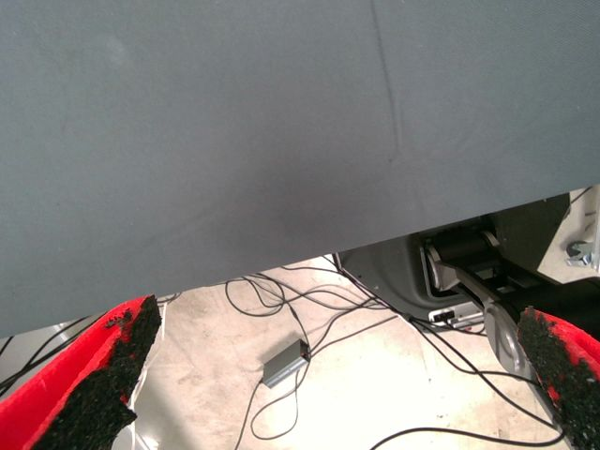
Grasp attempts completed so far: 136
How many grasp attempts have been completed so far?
136 grasp attempts

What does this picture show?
It shows a close view of a flat grey surface between red and black gripper fingers, with a pale floor, loose cables and black equipment below.

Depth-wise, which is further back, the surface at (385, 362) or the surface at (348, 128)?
Probably the surface at (385, 362).

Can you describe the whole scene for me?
A plain dark grey surface fills the upper part of the view, with red and black gripper fingers showing at the lower left and right edges. Below it is a pale floor with tangled dark cables and a small grey box. Some black equipment stands on the right.

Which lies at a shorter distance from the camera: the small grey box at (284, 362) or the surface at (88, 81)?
Looks like the surface at (88, 81).

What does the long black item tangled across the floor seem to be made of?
Rubber- or plastic-coated cable

